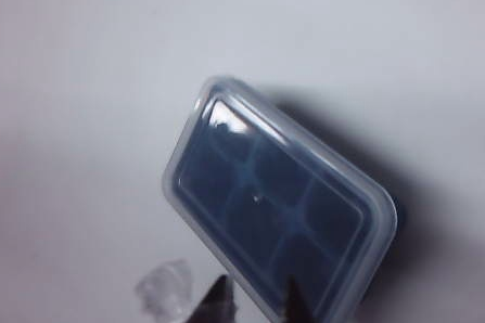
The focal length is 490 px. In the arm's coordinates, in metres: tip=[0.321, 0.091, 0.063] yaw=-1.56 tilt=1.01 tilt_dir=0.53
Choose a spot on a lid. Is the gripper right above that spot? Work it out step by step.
Lid: pixel (275, 202)
Going straight down, the gripper lands at: (473, 260)
Gap right in the picture ≈ -0.068 m
Gap up in the picture ≈ 0.021 m
Picture right, in the arm's axes = (cos(yaw), sin(yaw)) = (cos(-1.56), sin(-1.56)) = (0.011, -1.000)
Picture up, in the arm's axes = (-sin(yaw), cos(yaw)) = (1.000, 0.011)
Move = gap right · picture right + gap up · picture up = -0.068 · (0.011, -1.000) + 0.021 · (1.000, 0.011) = (0.020, 0.068) m
Goal = tip + move = (0.321, 0.091) + (0.020, 0.068) = (0.341, 0.159) m
Length of the move = √(0.020² + 0.068²) = 0.071 m
Lined up (within 0.02 m)? 0.071 ≥ 0.02, so no
